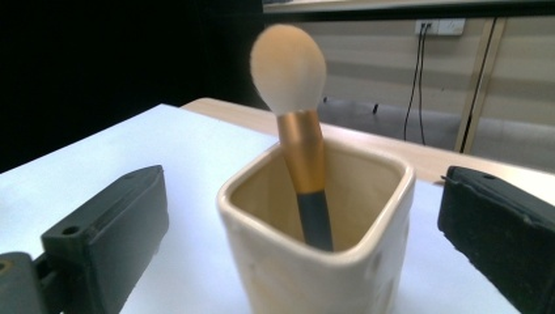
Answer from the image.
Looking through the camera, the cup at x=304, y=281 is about 11.7cm away.
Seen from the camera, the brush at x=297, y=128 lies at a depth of 15.7cm.
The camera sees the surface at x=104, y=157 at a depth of 43.0cm.
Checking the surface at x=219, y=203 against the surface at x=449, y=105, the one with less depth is the surface at x=219, y=203.
